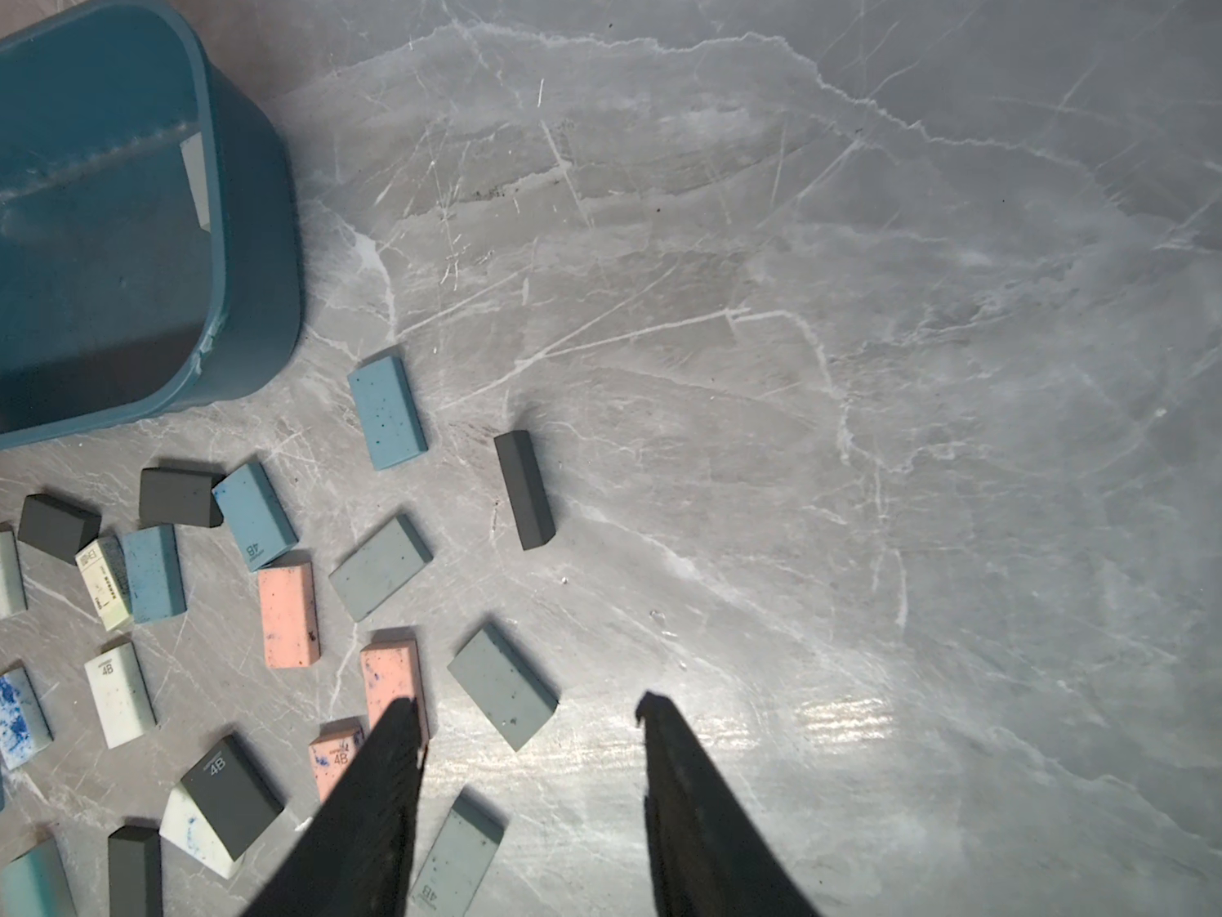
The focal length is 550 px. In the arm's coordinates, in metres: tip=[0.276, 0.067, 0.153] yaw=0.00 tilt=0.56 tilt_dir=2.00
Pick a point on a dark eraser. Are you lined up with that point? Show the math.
Dark eraser: pixel (513, 445)
Where the gripper would land: (622, 559)
Error right in the image: about -0.041 m
Error up in the image: about 0.045 m
Image right, in the arm's axes = (cos(yaw), sin(yaw)) = (cos(0.00), sin(0.00)) = (1.000, 0.000)
Image up, in the arm's axes = (-sin(yaw), cos(yaw)) = (0.000, 1.000)
Move = error right * image right + error up * image up = -0.041 * (1.000, 0.000) + 0.045 * (0.000, 1.000) = (-0.041, 0.045) m
Target = tip + move = (0.276, 0.067) + (-0.041, 0.045) = (0.235, 0.112) m
Distance to move = sqrt((-0.041)^2 + 0.045^2) = 0.061 m
Lined up (within 0.02 m)? 0.061 >= 0.02, so no
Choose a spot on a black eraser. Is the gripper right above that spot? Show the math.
Black eraser: pixel (176, 493)
Where the gripper would land: (622, 559)
Error right in the image: about -0.224 m
Error up in the image: about 0.021 m
Image right, in the arm's axes = (cos(yaw), sin(yaw)) = (cos(0.00), sin(0.00)) = (1.000, 0.000)
Image up, in the arm's axes = (-sin(yaw), cos(yaw)) = (0.000, 1.000)
Move = error right * image right + error up * image up = -0.224 * (1.000, 0.000) + 0.021 * (0.000, 1.000) = (-0.224, 0.021) m
Target = tip + move = (0.276, 0.067) + (-0.224, 0.021) = (0.052, 0.088) m
Distance to move = sqrt((-0.224)^2 + 0.021^2) = 0.225 m
Lined up (within 0.02 m)? 0.225 >= 0.02, so no
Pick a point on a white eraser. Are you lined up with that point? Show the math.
White eraser: pixel (121, 697)
Where the gripper would land: (622, 559)
Error right in the image: about -0.257 m
Error up in the image: about -0.079 m
Image right, in the arm's axes = (cos(yaw), sin(yaw)) = (cos(0.00), sin(0.00)) = (1.000, 0.000)
Image up, in the arm's axes = (-sin(yaw), cos(yaw)) = (0.000, 1.000)
Move = error right * image right + error up * image up = -0.257 * (1.000, 0.000) + (-0.079) * (0.000, 1.000) = (-0.257, -0.079) m
Target = tip + move = (0.276, 0.067) + (-0.257, -0.079) = (0.019, -0.012) m
Distance to move = sqrt((-0.257)^2 + (-0.079)^2) = 0.269 m
Lined up (within 0.02 m)? 0.269 >= 0.02, so no
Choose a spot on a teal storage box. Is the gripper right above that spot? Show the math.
Teal storage box: pixel (51, 224)
Where the gripper would land: (622, 559)
Error right in the image: about -0.320 m
Error up in the image: about 0.159 m
Image right, in the arm's axes = (cos(yaw), sin(yaw)) = (cos(0.00), sin(0.00)) = (1.000, 0.000)
Image up, in the arm's axes = (-sin(yaw), cos(yaw)) = (0.000, 1.000)
Move = error right * image right + error up * image up = -0.320 * (1.000, 0.000) + 0.159 * (0.000, 1.000) = (-0.320, 0.159) m
Target = tip + move = (0.276, 0.067) + (-0.320, 0.159) = (-0.044, 0.226) m
Distance to move = sqrt((-0.320)^2 + 0.159^2) = 0.357 m
Lined up (within 0.02 m)? 0.357 >= 0.02, so no
